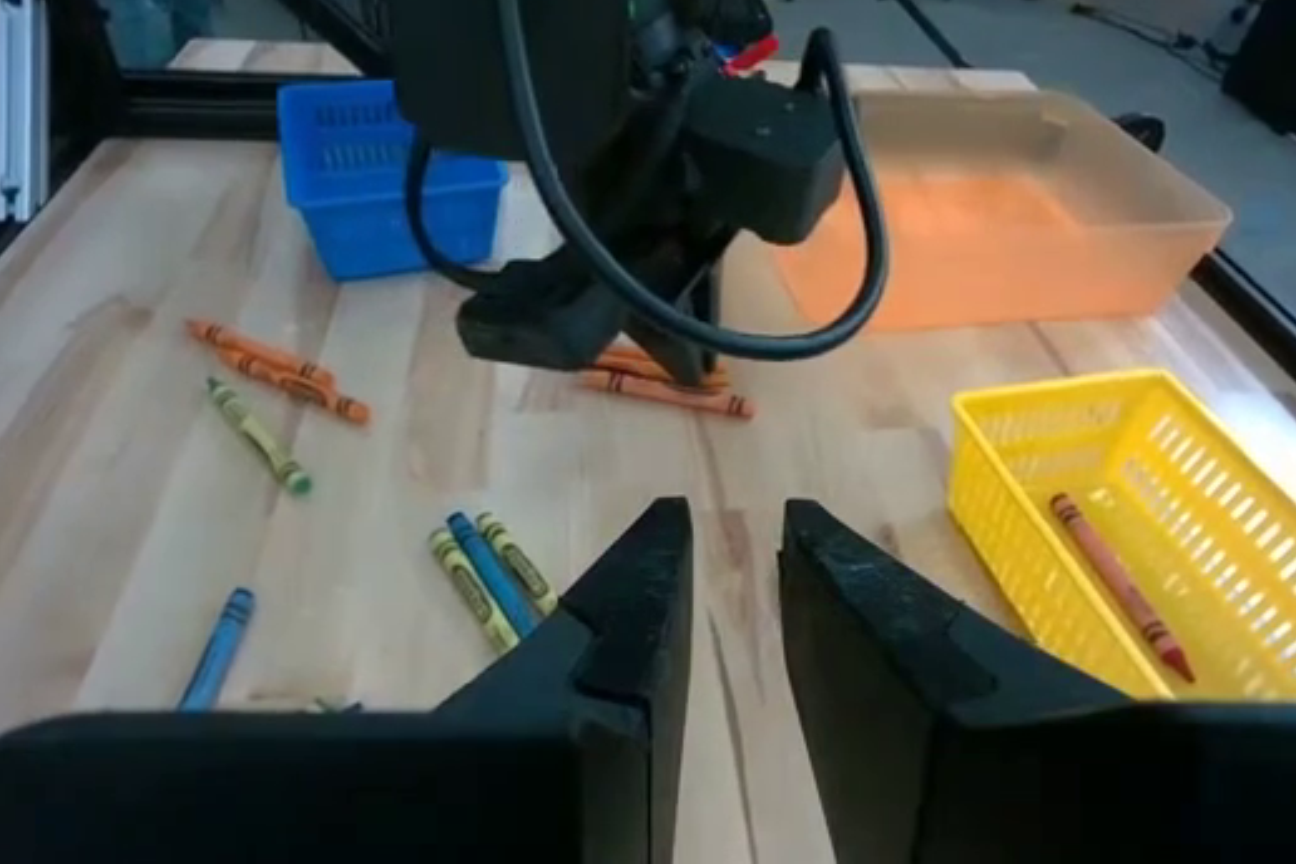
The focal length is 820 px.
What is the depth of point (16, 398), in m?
0.372
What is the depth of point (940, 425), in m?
0.411
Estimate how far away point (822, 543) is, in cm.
9.0
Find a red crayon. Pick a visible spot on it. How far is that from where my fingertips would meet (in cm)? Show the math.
Where the fingertips would meet: at (751, 548), depth ≈ 10.9 cm
Red crayon: at (1111, 563), depth ≈ 34.3 cm
Ahead = object depth - fingertip depth = 34.3 - 10.9 = 23.4 cm
Right of the fingertips ≈ 17.5 cm
Down from the fingertips ≈ 4.7 cm
Straight-line distance = √(ahead² + right² + down²) = √(23.4² + 17.5² + 4.7²) = 29.6 cm
